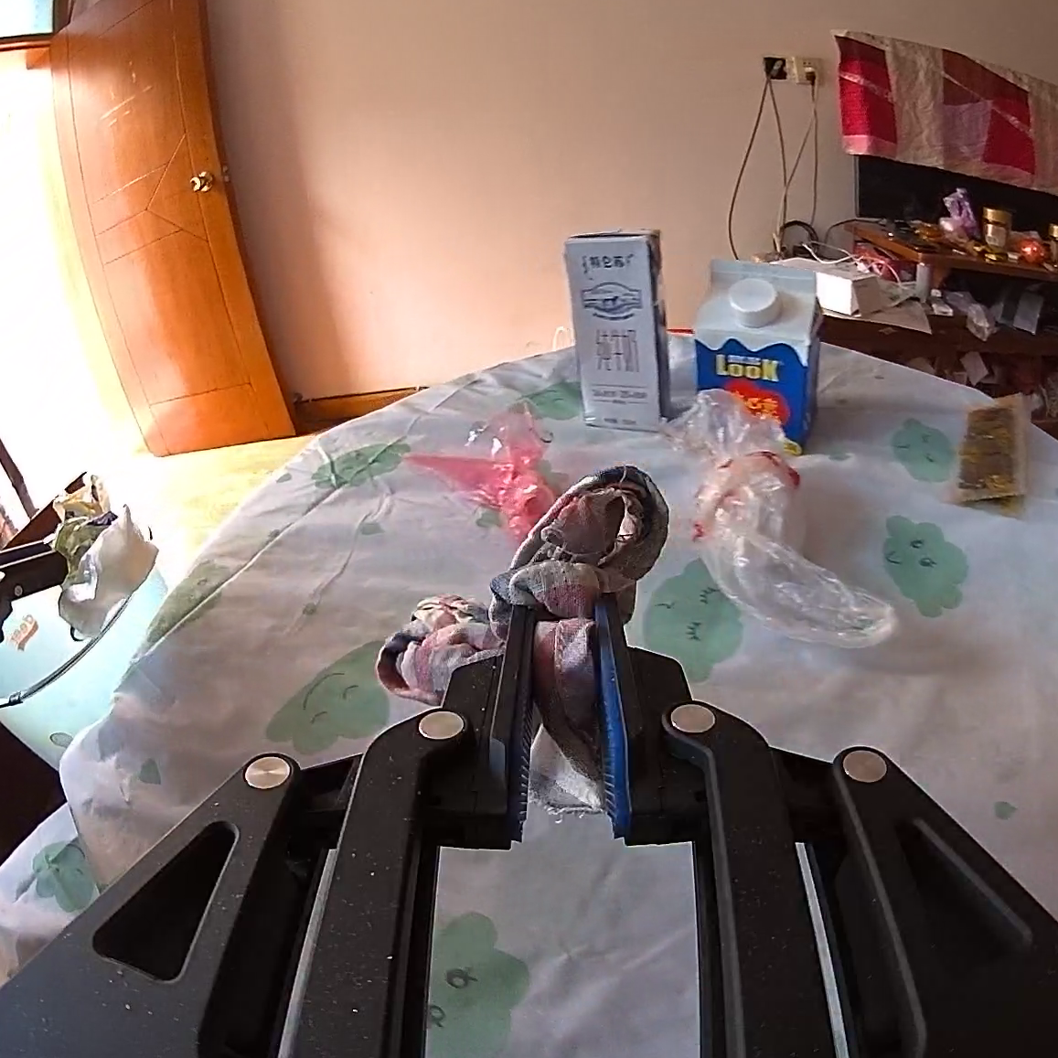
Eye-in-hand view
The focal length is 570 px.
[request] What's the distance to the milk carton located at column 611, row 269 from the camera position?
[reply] Looks like 12.7 inches.
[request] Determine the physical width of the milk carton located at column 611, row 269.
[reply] Looks like 2.3 inches.
